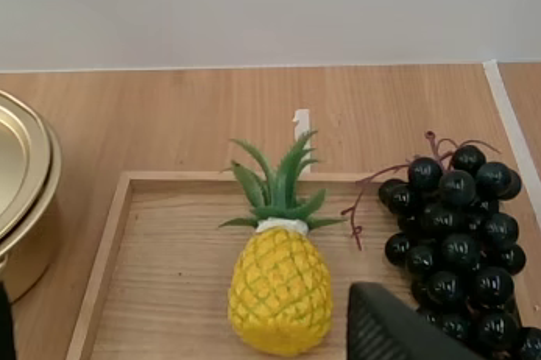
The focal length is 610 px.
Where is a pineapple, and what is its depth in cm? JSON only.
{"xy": [279, 290], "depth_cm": 31.2}
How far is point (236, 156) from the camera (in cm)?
47.3
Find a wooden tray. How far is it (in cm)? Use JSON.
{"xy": [155, 345], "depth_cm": 35.8}
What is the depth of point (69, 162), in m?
0.48
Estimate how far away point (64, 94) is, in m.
0.54
